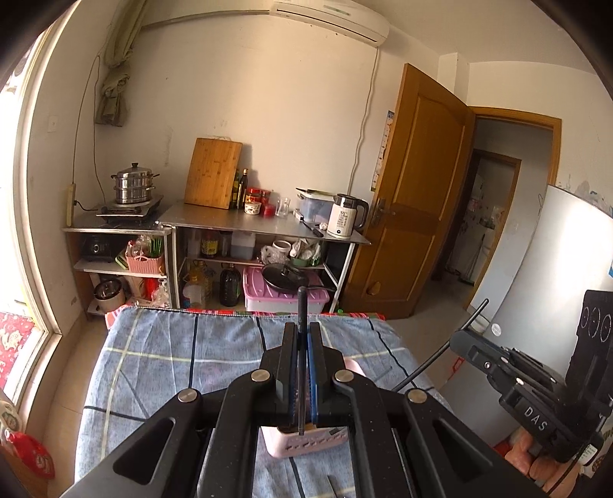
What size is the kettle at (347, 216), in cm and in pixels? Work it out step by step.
Physical size ≈ 24.7 cm
Endpoints: (343, 238), (352, 196)
Size in pixels = √((352 − 343)² + (238 − 196)²) = 43 px
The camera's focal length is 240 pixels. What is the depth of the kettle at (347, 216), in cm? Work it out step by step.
Depth = focal length × physical size / size in pixels = 240 × 24.7 / 43 = 137.9 cm
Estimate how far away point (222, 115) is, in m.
1.23
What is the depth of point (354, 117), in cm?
143.4
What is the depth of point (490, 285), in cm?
217.3
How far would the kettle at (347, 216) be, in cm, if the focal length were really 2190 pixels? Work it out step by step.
Depth = focal length × physical size / size in pixels = 2190 × 24.7 / 43 = 1258.0 cm
